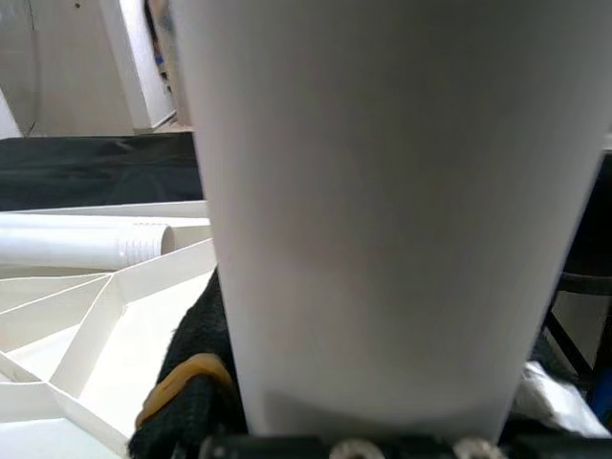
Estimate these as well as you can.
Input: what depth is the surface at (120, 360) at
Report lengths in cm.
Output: 24.7 cm
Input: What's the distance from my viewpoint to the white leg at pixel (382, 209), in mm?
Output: 50 mm
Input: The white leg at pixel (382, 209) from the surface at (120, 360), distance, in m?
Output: 0.252 m
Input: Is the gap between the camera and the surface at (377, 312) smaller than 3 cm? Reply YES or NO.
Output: NO
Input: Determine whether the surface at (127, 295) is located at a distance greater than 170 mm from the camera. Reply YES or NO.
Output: YES
